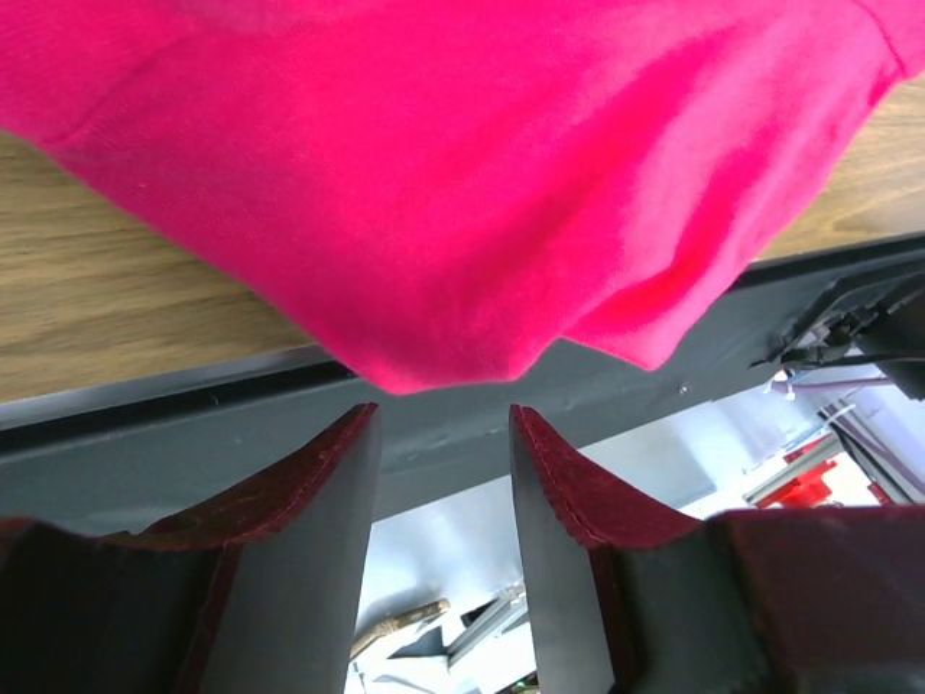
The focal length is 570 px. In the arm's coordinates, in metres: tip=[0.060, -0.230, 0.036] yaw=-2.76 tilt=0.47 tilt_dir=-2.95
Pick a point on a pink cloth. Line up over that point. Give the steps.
Pink cloth: pixel (454, 184)
Spot straight below the gripper: (427, 386)
Gap right in the image ~ 0.015 m
Gap up in the image ~ 0.054 m
Image right, in the arm's axes = (cos(yaw), sin(yaw)) = (cos(-2.76), sin(-2.76)) = (-0.928, -0.372)
Image up, in the arm's axes = (-sin(yaw), cos(yaw)) = (0.372, -0.928)
Move = gap right * image right + gap up * image up = 0.015 * (-0.928, -0.372) + 0.054 * (0.372, -0.928) = (0.006, -0.056) m
Target = tip + move = (0.060, -0.230) + (0.006, -0.056) = (0.066, -0.286) m
Distance to move = sqrt(0.006**2 + (-0.056)**2) = 0.056 m
Already lined up (within 0.02 m)? 0.056 >= 0.02, so no
